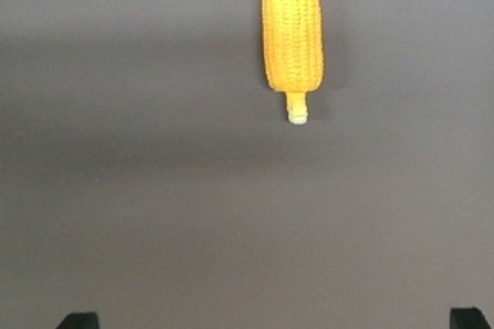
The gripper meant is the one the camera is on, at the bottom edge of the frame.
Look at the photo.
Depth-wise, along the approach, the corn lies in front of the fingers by 33.6cm.
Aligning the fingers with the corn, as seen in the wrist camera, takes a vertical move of 9.9cm up.
